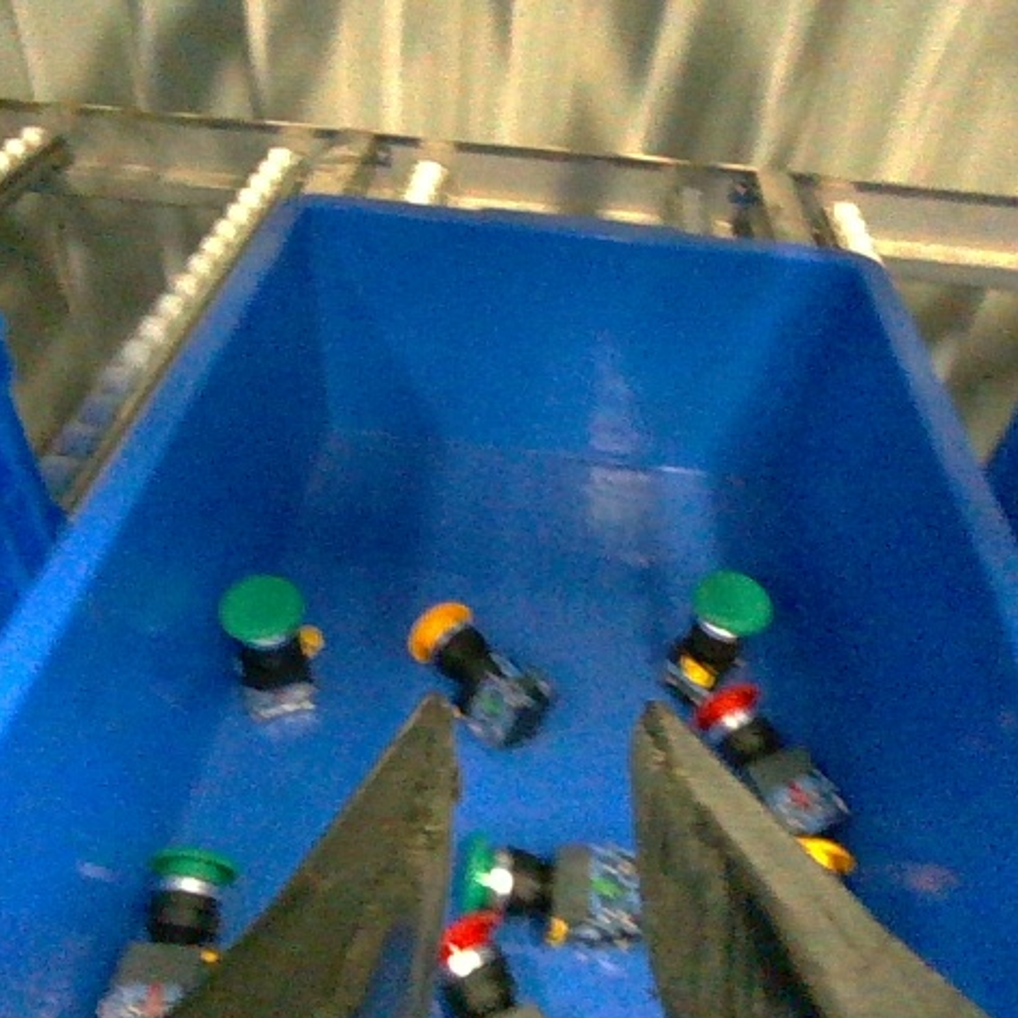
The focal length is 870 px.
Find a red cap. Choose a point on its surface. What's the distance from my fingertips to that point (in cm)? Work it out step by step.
Where the fingertips would meet: at (541, 711), depth ≈ 10.2 cm
Red cap: at (733, 701), depth ≈ 44.2 cm
Forward = object depth - fingertip depth = 44.2 - 10.2 = 34.0 cm
Right of the fingertips ≈ 12.9 cm
Down from the fingertips ≈ 6.7 cm
Distance = √(forward² + right² + down²) = √(34.0² + 12.9² + 6.7²) = 37.0 cm
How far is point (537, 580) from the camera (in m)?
0.539
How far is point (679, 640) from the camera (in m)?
0.483
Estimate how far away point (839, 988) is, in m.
0.061
